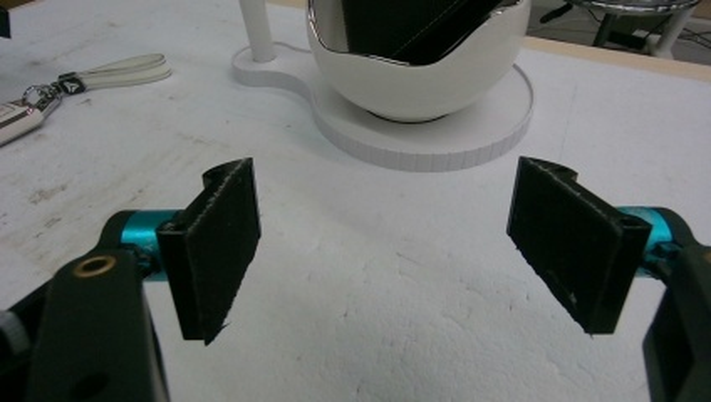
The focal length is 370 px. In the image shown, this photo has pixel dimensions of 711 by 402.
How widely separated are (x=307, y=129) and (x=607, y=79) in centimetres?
25.4

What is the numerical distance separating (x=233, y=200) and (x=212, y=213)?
1.4cm

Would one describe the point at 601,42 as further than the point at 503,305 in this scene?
Yes

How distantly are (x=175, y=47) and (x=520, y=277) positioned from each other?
0.385 meters

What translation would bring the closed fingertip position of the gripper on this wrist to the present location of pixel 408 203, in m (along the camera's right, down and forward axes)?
(0.023, -0.007, 0.103)

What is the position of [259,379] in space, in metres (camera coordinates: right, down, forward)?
(-0.039, 0.074, 0.150)

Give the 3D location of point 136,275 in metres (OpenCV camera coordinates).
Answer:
(-0.040, 0.014, 0.066)

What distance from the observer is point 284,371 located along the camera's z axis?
6.01 inches

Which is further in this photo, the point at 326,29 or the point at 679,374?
the point at 326,29

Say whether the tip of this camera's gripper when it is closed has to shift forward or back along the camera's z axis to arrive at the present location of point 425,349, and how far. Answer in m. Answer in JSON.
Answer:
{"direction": "forward", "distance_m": 0.045}

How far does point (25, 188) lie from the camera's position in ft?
0.776

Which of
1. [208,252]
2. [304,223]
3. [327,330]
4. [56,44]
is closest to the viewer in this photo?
[208,252]

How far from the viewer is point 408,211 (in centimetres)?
21.1

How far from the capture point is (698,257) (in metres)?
0.071

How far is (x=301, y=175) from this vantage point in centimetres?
23.5

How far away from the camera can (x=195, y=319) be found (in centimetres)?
7.8

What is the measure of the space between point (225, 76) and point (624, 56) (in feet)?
1.277

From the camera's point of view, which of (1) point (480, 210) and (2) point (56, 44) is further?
(2) point (56, 44)

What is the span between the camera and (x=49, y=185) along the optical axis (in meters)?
0.238

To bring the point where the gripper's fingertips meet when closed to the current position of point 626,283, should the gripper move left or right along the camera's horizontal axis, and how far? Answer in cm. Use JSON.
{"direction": "right", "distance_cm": 4.9}

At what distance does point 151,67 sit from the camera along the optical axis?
1.052 feet

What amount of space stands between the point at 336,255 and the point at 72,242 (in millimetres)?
150

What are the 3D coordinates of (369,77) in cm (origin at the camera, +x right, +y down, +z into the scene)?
(0.9, -6.8, 20.0)

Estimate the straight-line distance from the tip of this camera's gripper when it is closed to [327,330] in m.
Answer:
0.075

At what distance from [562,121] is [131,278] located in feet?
0.945

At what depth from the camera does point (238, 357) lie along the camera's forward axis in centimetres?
15.7

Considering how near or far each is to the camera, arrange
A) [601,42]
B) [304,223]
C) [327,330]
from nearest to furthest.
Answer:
[327,330] < [304,223] < [601,42]
